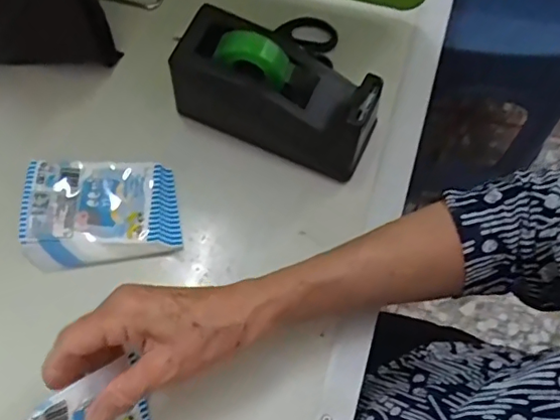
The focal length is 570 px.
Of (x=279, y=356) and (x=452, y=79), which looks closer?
(x=279, y=356)

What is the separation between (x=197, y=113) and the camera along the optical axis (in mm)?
449

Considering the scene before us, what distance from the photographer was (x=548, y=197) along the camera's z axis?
362 mm

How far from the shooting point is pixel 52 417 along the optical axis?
30.1 centimetres

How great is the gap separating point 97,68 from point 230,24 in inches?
5.23

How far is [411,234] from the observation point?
368 mm

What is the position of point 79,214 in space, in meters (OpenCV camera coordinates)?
(-0.152, 0.003, 0.419)

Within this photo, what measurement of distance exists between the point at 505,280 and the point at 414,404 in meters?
0.125

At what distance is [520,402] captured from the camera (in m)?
0.314

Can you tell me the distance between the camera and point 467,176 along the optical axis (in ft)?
3.934

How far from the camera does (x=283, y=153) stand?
44.9cm

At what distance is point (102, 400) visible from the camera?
1.025ft

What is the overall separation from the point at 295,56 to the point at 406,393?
0.907ft

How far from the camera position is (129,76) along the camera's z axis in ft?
1.563

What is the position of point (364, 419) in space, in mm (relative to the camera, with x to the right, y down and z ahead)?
(69, 172, 465)

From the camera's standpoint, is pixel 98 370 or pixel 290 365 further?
pixel 290 365

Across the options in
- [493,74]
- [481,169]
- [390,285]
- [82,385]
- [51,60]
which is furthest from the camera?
[481,169]

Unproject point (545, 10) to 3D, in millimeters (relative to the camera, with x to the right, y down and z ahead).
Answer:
(352, -264, 827)

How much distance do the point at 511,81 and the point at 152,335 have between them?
0.725 meters

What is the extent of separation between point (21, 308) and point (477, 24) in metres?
0.729

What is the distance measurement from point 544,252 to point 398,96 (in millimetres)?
180

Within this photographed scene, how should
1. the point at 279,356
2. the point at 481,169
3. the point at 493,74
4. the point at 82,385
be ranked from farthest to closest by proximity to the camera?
the point at 481,169, the point at 493,74, the point at 279,356, the point at 82,385

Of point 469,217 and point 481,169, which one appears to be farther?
point 481,169
